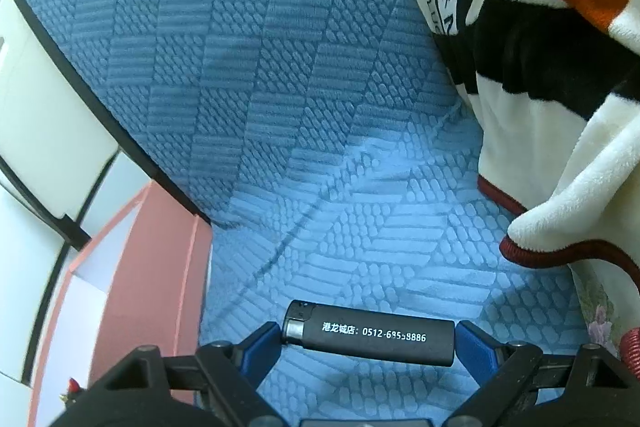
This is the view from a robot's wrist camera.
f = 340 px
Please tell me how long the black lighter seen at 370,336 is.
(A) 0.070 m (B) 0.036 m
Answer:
A
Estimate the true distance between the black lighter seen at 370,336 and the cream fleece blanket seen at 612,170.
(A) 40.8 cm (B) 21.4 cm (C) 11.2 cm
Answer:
C
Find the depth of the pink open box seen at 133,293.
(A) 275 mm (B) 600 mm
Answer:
A
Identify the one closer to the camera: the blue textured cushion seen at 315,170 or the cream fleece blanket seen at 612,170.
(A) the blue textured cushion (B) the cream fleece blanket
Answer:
B
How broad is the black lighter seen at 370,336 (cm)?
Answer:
1.9 cm
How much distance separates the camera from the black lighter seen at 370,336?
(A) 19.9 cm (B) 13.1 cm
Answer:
B
